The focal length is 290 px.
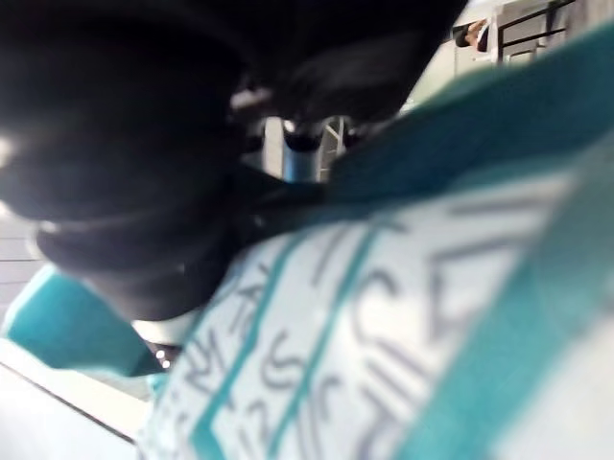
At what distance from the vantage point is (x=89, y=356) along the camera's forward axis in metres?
0.098

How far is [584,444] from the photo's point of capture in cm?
6.1

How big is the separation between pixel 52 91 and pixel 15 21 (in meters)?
0.021

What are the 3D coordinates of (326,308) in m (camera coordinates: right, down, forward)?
(0.006, 0.013, 0.058)

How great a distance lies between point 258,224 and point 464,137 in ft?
0.181

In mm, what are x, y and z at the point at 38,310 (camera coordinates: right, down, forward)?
(-83, 23, 94)

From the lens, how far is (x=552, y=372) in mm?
53

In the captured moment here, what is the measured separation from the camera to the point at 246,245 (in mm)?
73

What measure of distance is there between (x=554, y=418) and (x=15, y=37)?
0.388 ft

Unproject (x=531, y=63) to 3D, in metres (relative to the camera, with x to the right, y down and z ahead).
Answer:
(0.057, -0.044, 0.071)

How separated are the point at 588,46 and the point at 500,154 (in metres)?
0.038

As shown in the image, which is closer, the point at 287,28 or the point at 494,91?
the point at 287,28

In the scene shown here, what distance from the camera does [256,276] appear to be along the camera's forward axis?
0.221 feet

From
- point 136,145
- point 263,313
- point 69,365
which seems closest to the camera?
point 136,145

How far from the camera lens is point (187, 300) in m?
0.070

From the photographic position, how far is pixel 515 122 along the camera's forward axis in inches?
2.54

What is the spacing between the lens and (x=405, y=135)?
0.080 m

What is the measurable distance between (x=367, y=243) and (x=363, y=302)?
1.2cm

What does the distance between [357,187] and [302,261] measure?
3.1 cm

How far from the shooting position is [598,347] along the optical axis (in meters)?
0.046

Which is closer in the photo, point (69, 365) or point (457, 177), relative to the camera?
point (457, 177)

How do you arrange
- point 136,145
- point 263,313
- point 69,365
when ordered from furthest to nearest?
1. point 69,365
2. point 263,313
3. point 136,145
